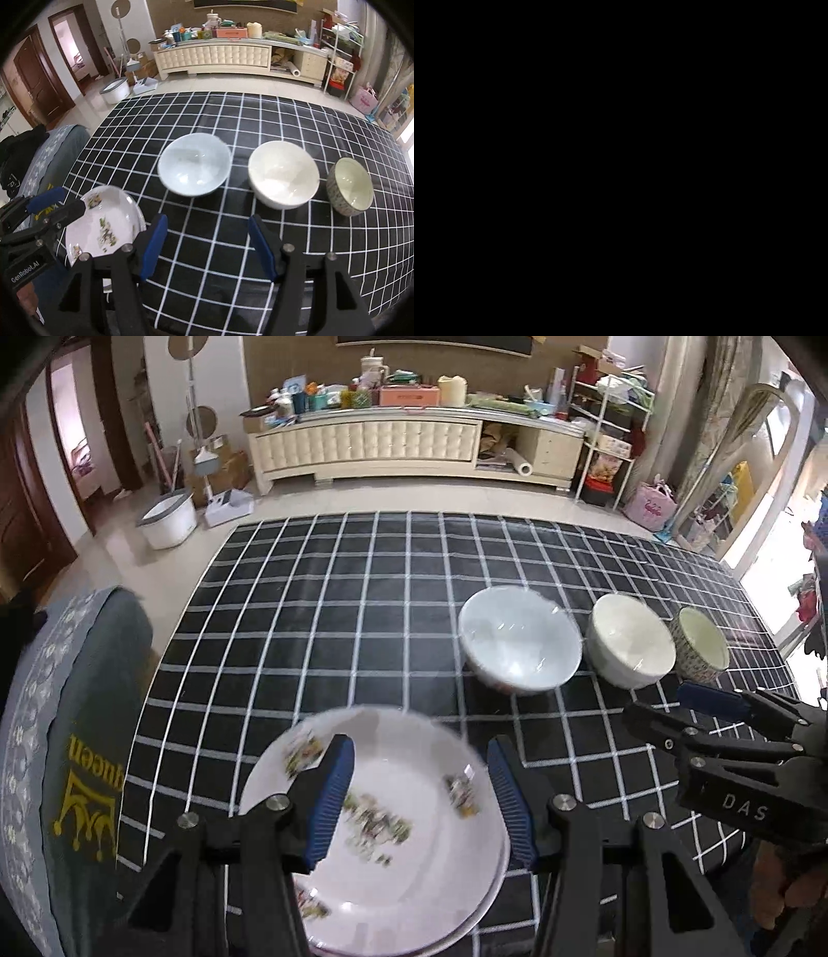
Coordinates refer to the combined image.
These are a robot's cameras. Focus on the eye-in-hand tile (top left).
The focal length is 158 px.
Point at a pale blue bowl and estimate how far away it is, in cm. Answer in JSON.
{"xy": [194, 168], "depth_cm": 27.5}
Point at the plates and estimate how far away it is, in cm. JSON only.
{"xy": [103, 225], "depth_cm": 22.8}
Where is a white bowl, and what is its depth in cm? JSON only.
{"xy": [283, 175], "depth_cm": 25.0}
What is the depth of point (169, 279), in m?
0.20
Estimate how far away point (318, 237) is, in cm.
19.7
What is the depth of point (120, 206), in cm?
24.6
